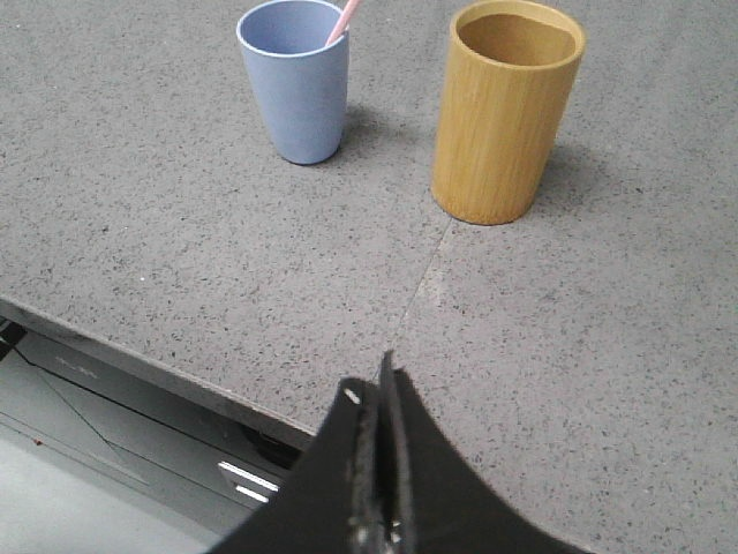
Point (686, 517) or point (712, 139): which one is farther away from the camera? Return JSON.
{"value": "point (712, 139)"}
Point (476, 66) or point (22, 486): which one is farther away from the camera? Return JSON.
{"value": "point (22, 486)"}
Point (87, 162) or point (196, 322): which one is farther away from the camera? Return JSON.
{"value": "point (87, 162)"}
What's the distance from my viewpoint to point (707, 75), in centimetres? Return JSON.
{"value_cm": 54.1}
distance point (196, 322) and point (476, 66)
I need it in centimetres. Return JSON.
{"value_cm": 23.5}
